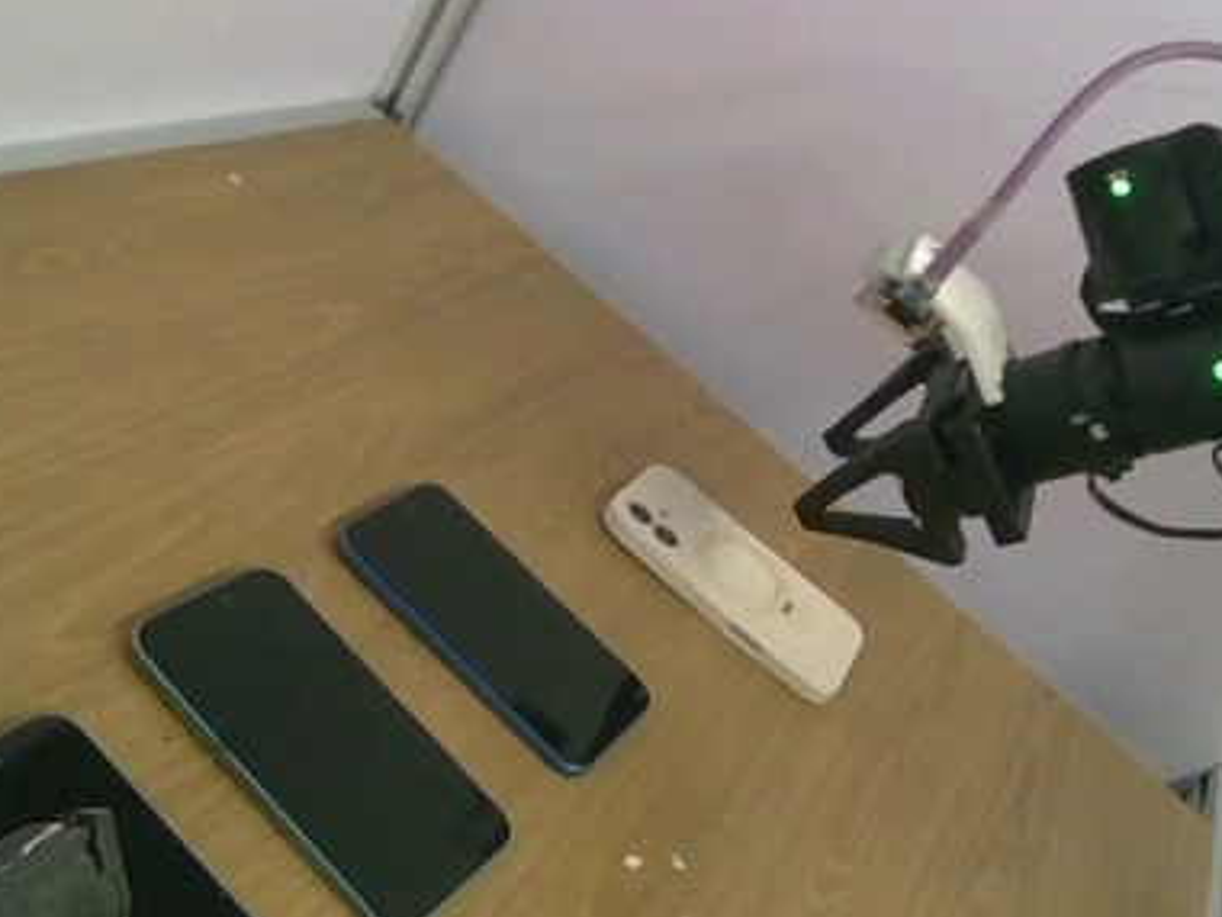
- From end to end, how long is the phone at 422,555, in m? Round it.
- Probably 0.15 metres.
